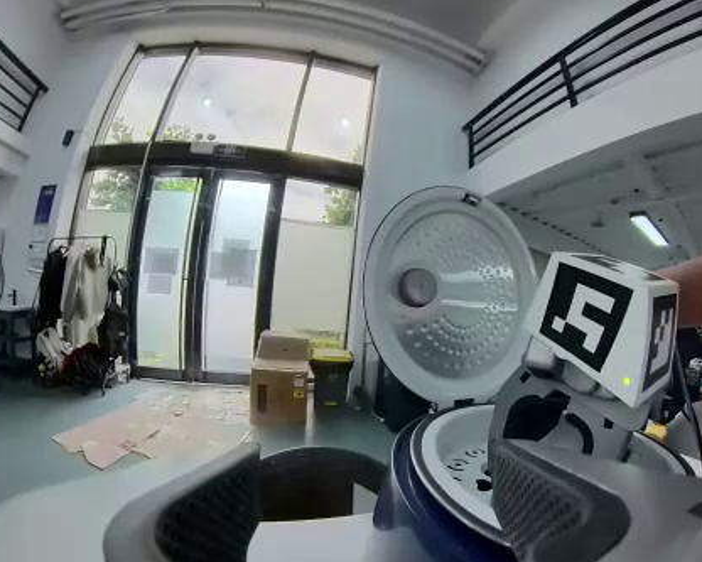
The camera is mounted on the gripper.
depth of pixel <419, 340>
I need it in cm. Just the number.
26.7
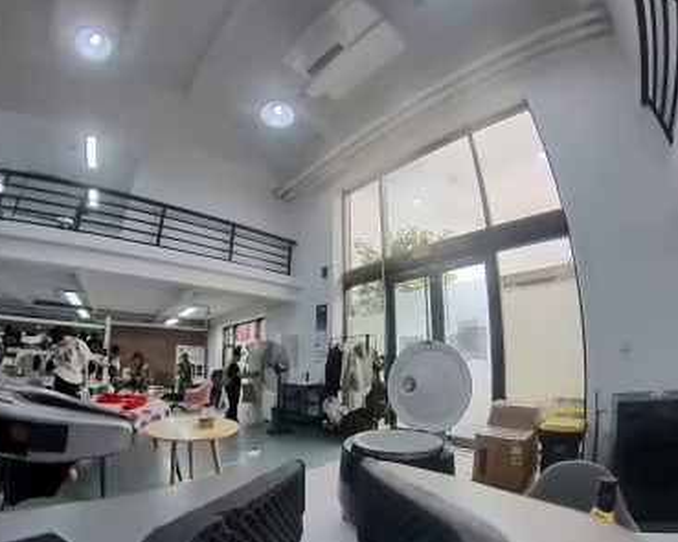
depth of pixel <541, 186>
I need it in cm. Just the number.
318.3
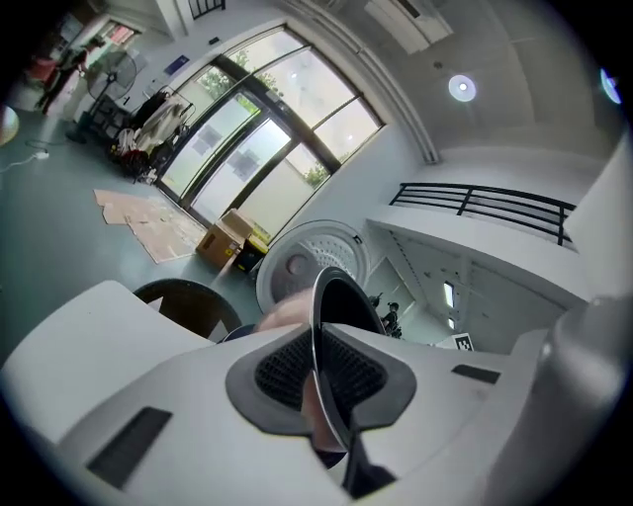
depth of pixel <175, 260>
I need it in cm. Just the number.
134.9
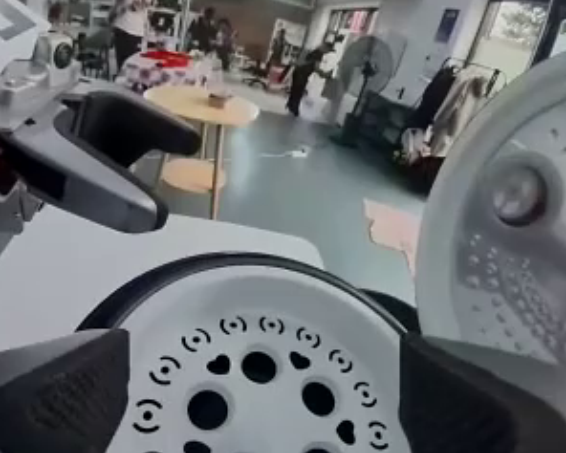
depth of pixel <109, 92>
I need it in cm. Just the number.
17.8
